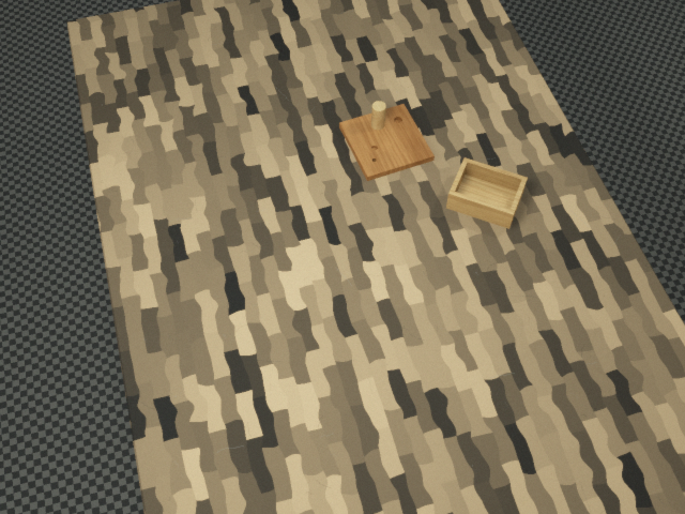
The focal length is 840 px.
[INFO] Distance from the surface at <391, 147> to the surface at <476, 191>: 0.13 meters
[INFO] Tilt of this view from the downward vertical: 33 deg
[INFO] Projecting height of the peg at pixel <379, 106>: 0.04 meters
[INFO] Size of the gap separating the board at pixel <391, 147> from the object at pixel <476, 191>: 0.04 meters
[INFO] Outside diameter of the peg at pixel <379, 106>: 0.02 meters
